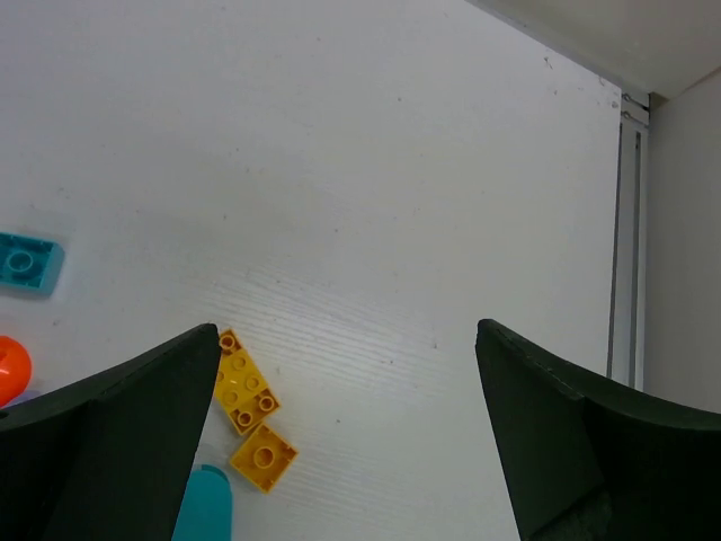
Q: Pixel column 279, row 377 and pixel column 577, row 259: which is further from the camera? Reply in plain English.
A: Pixel column 577, row 259 is further.
Q: Estimate depth: pixel column 326, row 141. Reply in plain English.
A: The depth is 15.1 inches.
Q: Work out which of pixel column 448, row 194 and pixel column 426, row 484 is closer to the camera. Reply in plain English.
A: Should be pixel column 426, row 484.
